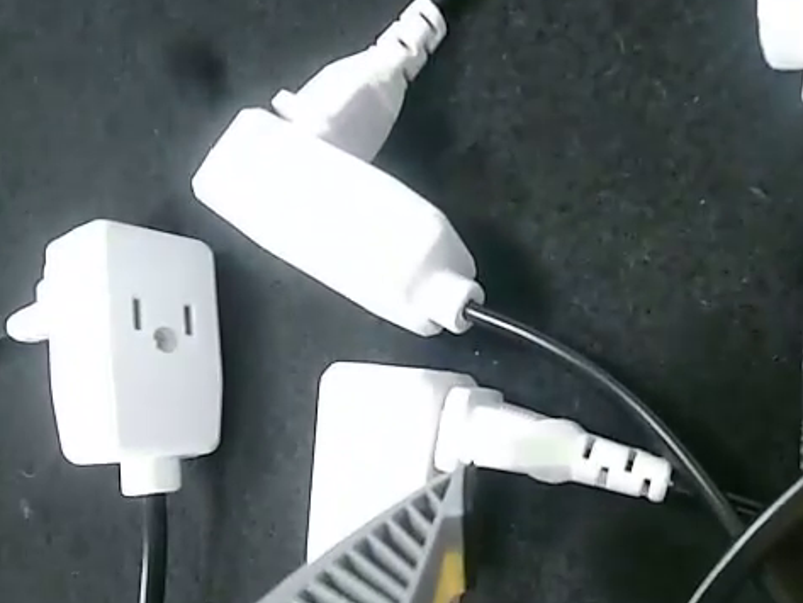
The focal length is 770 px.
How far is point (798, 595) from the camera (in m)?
0.12
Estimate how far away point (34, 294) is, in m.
0.20
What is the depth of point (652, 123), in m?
0.14
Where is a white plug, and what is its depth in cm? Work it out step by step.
Position in the image: (126, 309)
Edges: (105, 222), (123, 493)
Size in the image = √((123 - 105)² + (493 - 222)²) = 272 px
True size ≈ 5.5 cm
Depth = focal length × true size / size in the image = 770 × 5.5 / 272 = 15.6 cm
